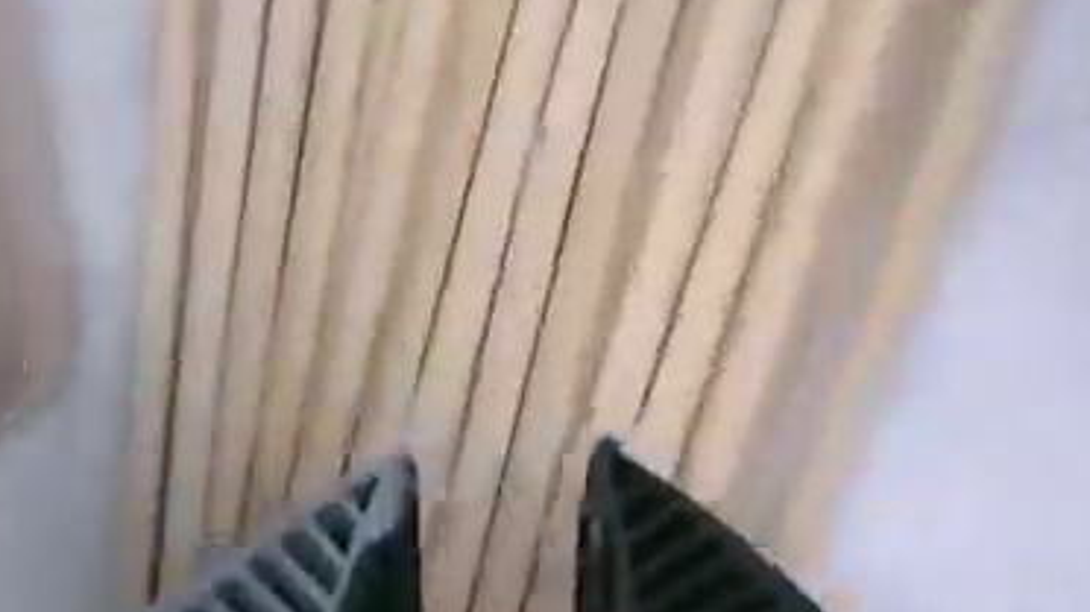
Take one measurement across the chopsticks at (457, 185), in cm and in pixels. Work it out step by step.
True size ~ 9.6 cm
Endpoints: (152, 167), (951, 215)
Apparent size = sqrt((951 - 152)**2 + (215 - 167)**2) = 800 px
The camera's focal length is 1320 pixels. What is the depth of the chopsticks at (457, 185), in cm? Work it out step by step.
Distance = focal length * true size / apparent size = 1320 * 9.6 / 800 = 15.8 cm
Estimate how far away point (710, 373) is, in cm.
16.0
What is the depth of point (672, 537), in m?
0.12
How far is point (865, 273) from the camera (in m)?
0.16
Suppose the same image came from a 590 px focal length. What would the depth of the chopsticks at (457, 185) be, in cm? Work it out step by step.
Distance = focal length * true size / apparent size = 590 * 9.6 / 800 = 7.1 cm
